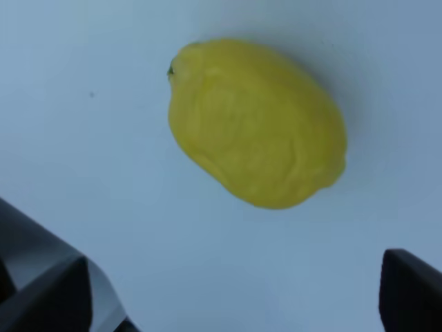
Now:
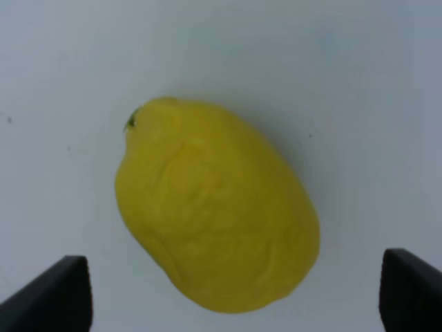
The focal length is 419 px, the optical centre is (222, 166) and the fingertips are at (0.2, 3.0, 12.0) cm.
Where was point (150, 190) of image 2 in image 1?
[190, 118]
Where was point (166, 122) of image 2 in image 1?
[193, 62]
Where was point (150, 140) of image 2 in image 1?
[184, 79]
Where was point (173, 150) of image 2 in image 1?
[200, 83]
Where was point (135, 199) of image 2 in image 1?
[181, 127]
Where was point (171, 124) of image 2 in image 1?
[197, 62]
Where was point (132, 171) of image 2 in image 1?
[174, 107]
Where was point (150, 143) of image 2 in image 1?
[184, 82]
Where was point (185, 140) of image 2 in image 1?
[208, 72]
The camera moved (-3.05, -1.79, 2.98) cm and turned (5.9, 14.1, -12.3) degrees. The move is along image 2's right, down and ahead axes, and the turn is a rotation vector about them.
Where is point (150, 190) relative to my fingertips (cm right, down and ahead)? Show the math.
Same point in image 1: (190, 118)
Lens distortion: small
With the camera's turn undone = (190, 118) rotated by (-5.9, -14.1, 12.3) degrees = (90, 143)
Parallax in x = 90 − 150 = -60 px
Pixels from centre = 90 − 222 = -132 px
Depth = (focal length × move right − pixels from centre × move ahead) / parallax = (419 × (-3.05) − (-132) × 2.98) / (-60) = (-1277.95 − (-393.36)) / (-60) = -884.59 / (-60) = 14.7 cm
Right of the camera = (x − centre x) × depth / focal length = (150 − 222) × 14.7 / 419 = -2.5 cm
Down from the camera = (y − centre y) × depth / focal length = (190 − 166) × 14.7 / 419 = 0.8 cm
Offset = (right, down, depth) − fingertips = (-2.5, 0.8, 14.7) − (0.2, 3.0, 12.0) = (-2.7, -2.2, 2.7) cm
Between the fingers? no
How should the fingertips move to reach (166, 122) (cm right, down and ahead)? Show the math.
Same point in image 1: (193, 62)
Lens distortion: small
With the camera's turn undone = (193, 62) rotated by (-5.9, -14.1, 12.3) degrees = (107, 88)
Parallax in x = 107 − 166 = -59 px
Pixels from centre = 107 − 222 = -115 px
Depth = (focal length × move right − pixels from centre × move ahead) / parallax = (419 × (-3.05) − (-115) × 2.98) / (-59) = (-1277.95 − (-342.7)) / (-59) = -935.25 / (-59) = 15.9 cm
Right of the camera = (x − centre x) × depth / focal length = (166 − 222) × 15.9 / 419 = -2.1 cm
Down from the camera = (y − centre y) × depth / focal length = (122 − 166) × 15.9 / 419 = -1.7 cm
Offset = (right, down, depth) − fingertips = (-2.1, -1.7, 15.9) − (0.2, 3.0, 12.0) = (-2.3, -4.7, 3.9) cm
Between the fingers? no
